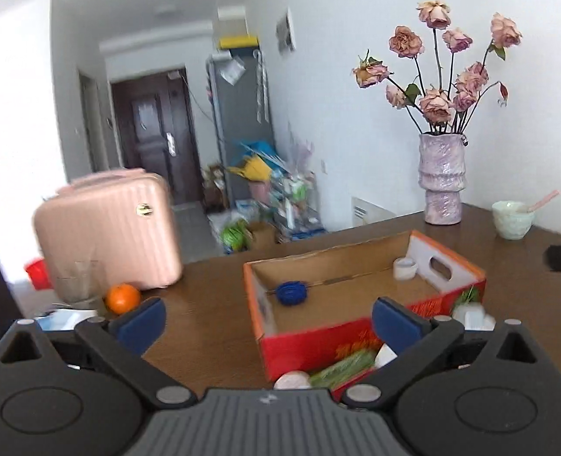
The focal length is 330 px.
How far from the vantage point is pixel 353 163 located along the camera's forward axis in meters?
1.724

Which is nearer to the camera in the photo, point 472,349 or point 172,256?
point 472,349

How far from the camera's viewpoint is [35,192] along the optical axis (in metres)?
2.216

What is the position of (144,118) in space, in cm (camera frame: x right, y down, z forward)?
(-199.6, -160.7, 429.6)

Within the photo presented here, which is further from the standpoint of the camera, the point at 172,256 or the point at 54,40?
the point at 54,40

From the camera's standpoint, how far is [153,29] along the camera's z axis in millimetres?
3626

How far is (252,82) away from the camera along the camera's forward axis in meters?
2.968

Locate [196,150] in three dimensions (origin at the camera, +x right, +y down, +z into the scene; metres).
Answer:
(-1.253, -1.150, 4.638)

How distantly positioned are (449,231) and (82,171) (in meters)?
3.170

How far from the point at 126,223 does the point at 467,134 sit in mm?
975

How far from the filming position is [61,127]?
88.41 inches

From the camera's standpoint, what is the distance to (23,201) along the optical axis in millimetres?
2188

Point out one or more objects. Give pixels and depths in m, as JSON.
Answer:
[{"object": "blue lid", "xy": [290, 293], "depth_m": 0.540}, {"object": "red cardboard box", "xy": [303, 343], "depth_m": 0.356}, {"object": "small white jar", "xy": [405, 267], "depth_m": 0.558}, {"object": "spoon", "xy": [543, 201], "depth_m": 0.569}, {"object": "pink suitcase", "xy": [111, 230], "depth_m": 0.569}]

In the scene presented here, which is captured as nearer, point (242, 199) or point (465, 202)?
point (465, 202)

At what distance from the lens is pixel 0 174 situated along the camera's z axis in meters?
2.051

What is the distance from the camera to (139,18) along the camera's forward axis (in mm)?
3103

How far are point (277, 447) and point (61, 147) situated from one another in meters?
2.952

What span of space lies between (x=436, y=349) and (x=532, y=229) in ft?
2.752
